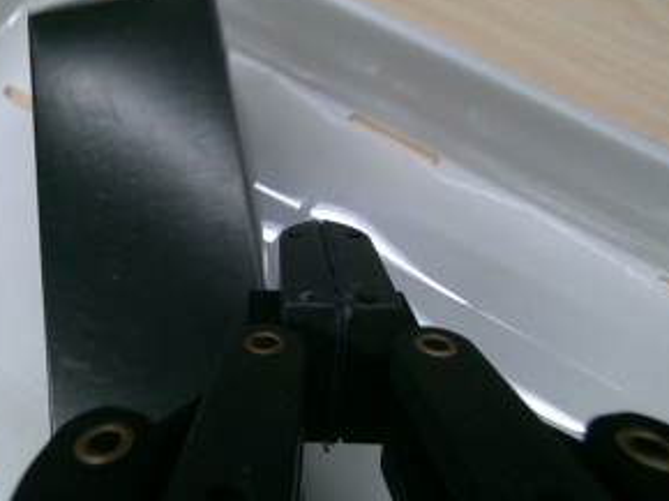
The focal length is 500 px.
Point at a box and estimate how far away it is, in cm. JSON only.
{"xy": [130, 178], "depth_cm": 12.1}
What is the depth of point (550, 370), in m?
0.156
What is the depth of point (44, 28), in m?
0.132
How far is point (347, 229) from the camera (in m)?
0.110
